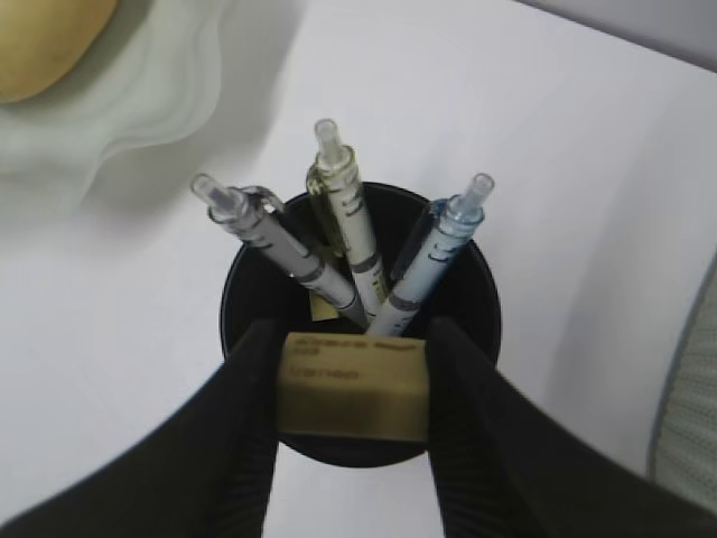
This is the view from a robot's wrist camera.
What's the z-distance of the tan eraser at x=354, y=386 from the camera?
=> Approximately 10.4 centimeters
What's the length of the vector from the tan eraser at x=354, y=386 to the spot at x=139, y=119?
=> Approximately 21.2 centimeters
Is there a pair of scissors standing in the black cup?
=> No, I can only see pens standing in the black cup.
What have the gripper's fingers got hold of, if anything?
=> The gripper is holding a tan, block-shaped object that looks like an eraser.
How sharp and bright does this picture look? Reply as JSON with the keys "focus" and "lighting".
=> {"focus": "somewhat soft", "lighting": "dim and muted"}
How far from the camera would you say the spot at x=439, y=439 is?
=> Approximately 10.4 centimeters
